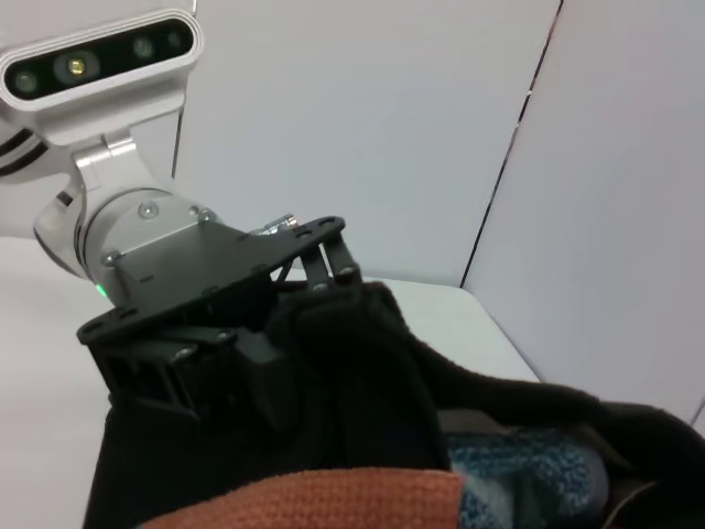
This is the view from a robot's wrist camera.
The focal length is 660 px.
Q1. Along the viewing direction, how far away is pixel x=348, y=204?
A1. About 830 millimeters from the camera.

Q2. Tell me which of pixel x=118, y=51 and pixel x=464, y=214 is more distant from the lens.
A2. pixel x=464, y=214

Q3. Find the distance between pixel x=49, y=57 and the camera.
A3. I'd say 264 millimeters.

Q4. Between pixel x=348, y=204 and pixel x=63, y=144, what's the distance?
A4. Estimated: 553 millimeters.

